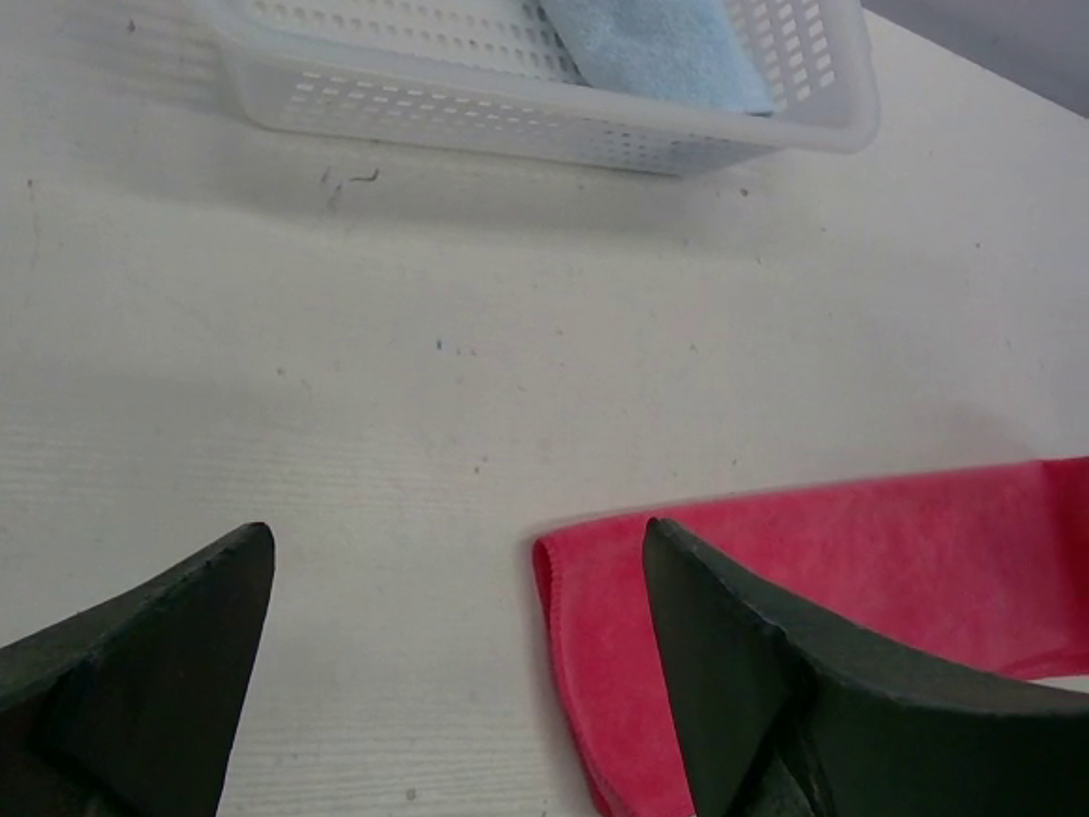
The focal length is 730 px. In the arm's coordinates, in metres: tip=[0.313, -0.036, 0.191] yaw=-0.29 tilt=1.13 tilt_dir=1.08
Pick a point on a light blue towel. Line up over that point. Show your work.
Light blue towel: pixel (641, 17)
Where the gripper would land: (303, 562)
Gap right in the picture ≈ 0.143 m
Gap up in the picture ≈ 0.277 m
Picture right, in the arm's axes = (cos(yaw), sin(yaw)) = (cos(-0.29), sin(-0.29)) = (0.958, -0.286)
Picture up, in the arm's axes = (-sin(yaw), cos(yaw)) = (0.286, 0.958)
Move = gap right * picture right + gap up * picture up = 0.143 * (0.958, -0.286) + 0.277 * (0.286, 0.958) = (0.216, 0.224) m
Target = tip + move = (0.313, -0.036) + (0.216, 0.224) = (0.529, 0.188) m
Length of the move = sqrt(0.216^2 + 0.224^2) = 0.311 m
Lined up before the move (within 0.02 m)? 0.311 >= 0.02, so no
